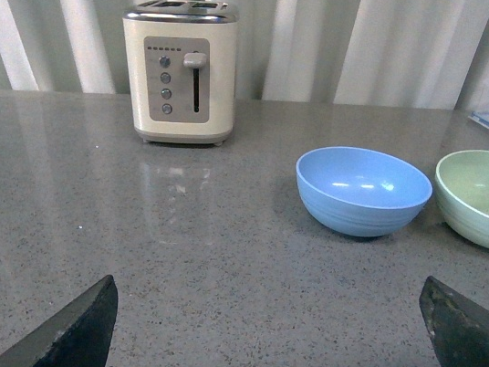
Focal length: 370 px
[INFO] the toaster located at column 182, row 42 distance (gripper tips): 44.1cm.
